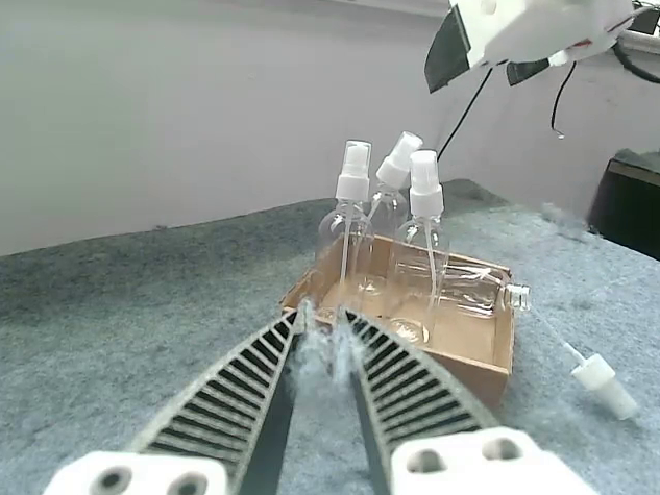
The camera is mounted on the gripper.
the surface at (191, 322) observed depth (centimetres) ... 36.6
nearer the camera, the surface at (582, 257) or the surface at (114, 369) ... surface at (114, 369)
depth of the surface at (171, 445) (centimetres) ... 8.4
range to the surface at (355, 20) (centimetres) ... 53.0
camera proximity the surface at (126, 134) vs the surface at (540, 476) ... surface at (540, 476)
